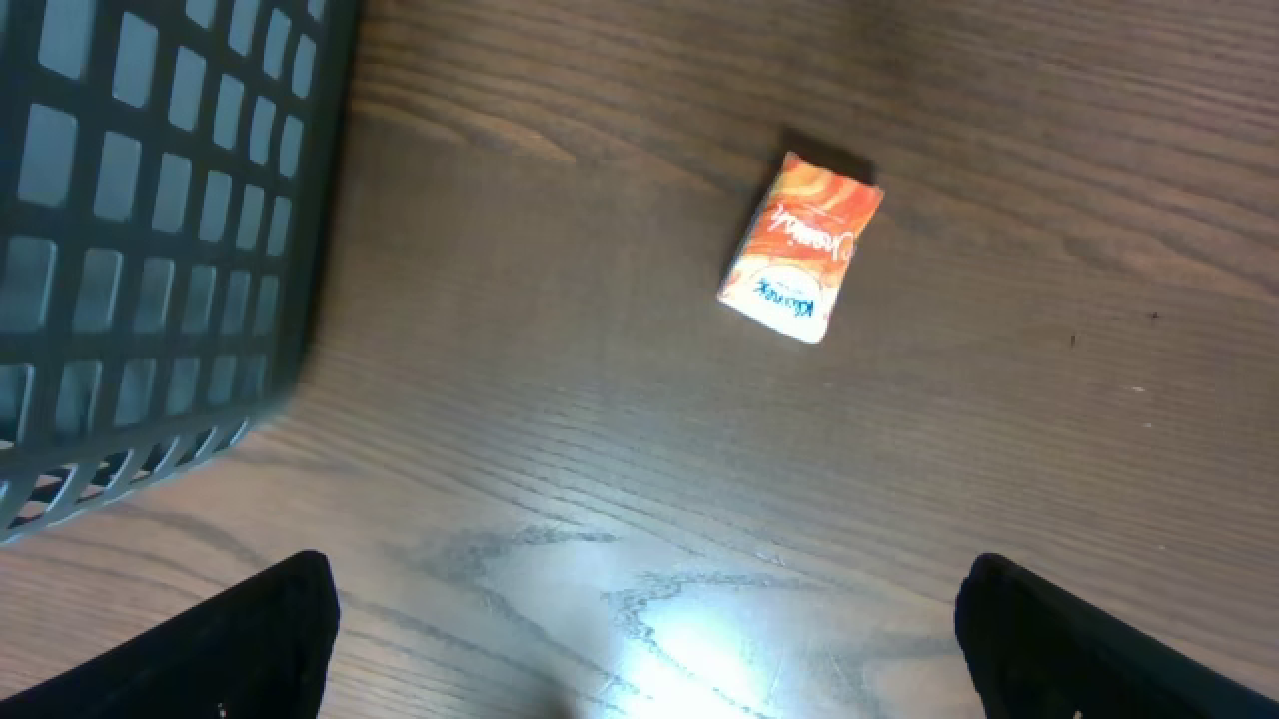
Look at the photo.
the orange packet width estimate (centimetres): 4.5
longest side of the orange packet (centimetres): 7.3
